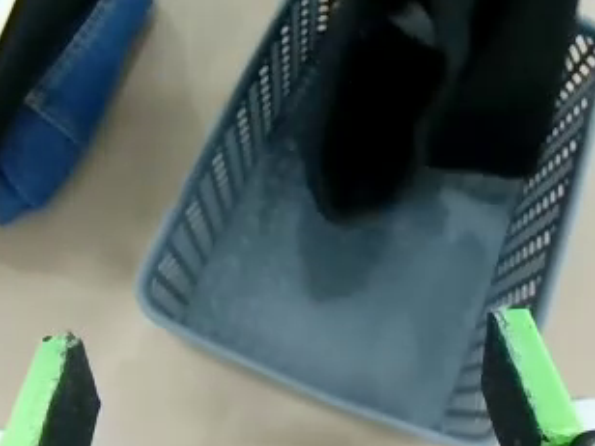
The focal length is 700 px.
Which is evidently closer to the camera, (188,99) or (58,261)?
(58,261)

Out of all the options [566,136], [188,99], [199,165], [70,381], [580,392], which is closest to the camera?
[70,381]

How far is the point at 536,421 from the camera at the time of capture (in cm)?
10.3

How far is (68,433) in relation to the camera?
11.8 centimetres

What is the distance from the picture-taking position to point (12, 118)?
46.5 centimetres

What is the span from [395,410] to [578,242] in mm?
200

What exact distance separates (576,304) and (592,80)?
177 mm

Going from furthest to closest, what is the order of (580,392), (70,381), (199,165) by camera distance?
(580,392)
(199,165)
(70,381)

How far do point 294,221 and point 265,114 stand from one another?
0.083 meters

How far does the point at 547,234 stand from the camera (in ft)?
1.388

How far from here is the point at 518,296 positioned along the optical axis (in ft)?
1.424

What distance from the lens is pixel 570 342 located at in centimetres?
50.9

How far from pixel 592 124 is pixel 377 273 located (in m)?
0.189

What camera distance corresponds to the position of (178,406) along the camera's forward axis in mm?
485

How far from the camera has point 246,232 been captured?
20.54 inches

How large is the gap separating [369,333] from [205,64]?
0.254 meters

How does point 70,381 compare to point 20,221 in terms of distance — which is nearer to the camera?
point 70,381

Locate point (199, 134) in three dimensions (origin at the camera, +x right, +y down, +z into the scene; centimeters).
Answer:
(-7.7, -6.9, 54.8)

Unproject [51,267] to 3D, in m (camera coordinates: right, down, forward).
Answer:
(-0.186, 0.036, 0.510)

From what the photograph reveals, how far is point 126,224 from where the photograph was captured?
523mm

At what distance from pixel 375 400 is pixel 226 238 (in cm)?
16.0

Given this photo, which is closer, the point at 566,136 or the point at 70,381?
the point at 70,381

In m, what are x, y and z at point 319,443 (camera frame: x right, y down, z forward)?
(0.015, 0.156, 0.482)
